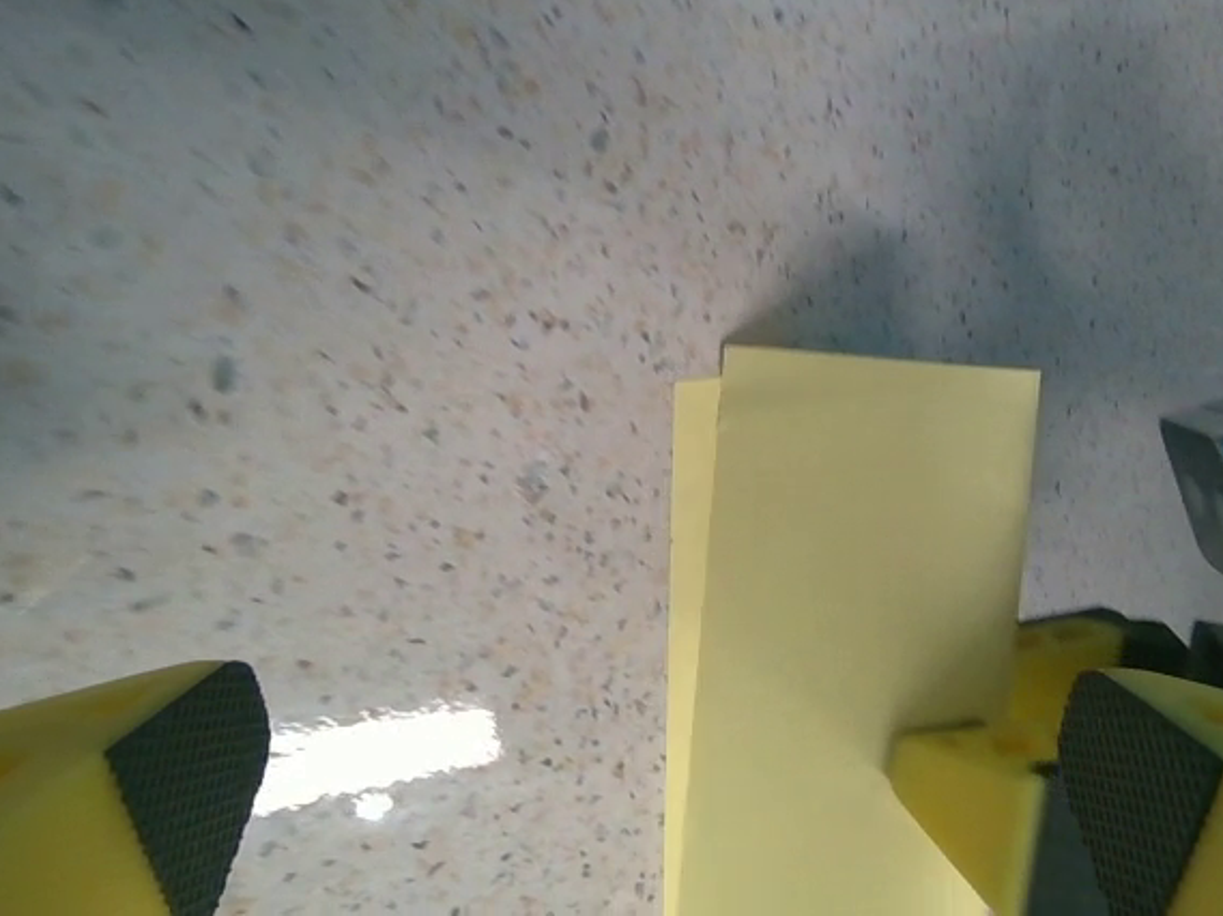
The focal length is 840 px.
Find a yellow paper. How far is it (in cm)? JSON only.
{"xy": [871, 484], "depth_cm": 20.1}
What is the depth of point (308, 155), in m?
0.135
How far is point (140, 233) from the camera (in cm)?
12.1
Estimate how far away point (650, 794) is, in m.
0.210
